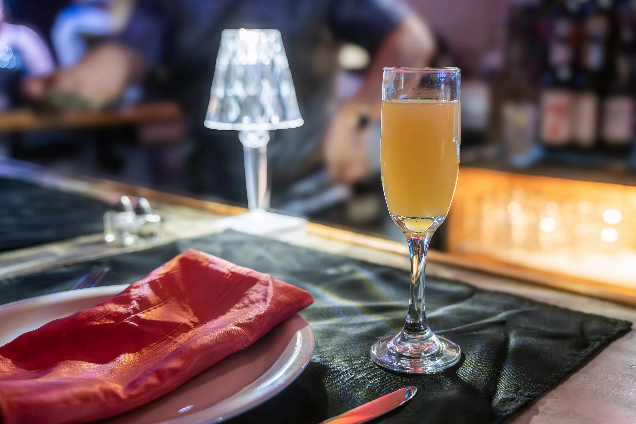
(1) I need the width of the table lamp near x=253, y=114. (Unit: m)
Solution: 0.12m.
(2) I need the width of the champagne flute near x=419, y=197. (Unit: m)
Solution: 0.05m.
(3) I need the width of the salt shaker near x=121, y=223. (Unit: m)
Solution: 0.04m.
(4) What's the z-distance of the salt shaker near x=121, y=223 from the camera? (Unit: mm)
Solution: 993mm.
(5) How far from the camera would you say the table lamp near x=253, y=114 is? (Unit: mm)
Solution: 1090mm.
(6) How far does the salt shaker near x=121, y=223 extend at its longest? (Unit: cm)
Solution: 5cm.
